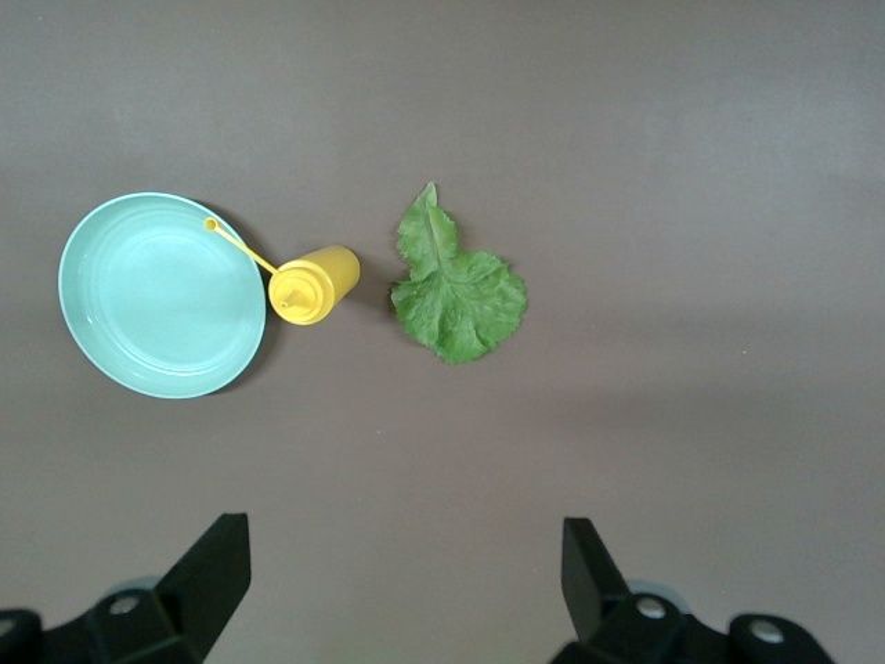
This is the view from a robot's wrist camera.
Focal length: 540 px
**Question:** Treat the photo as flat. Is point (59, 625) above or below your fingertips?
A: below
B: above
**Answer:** A

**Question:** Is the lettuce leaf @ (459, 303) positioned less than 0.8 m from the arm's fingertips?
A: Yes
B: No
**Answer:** A

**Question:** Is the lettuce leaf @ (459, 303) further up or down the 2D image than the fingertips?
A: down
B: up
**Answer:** B

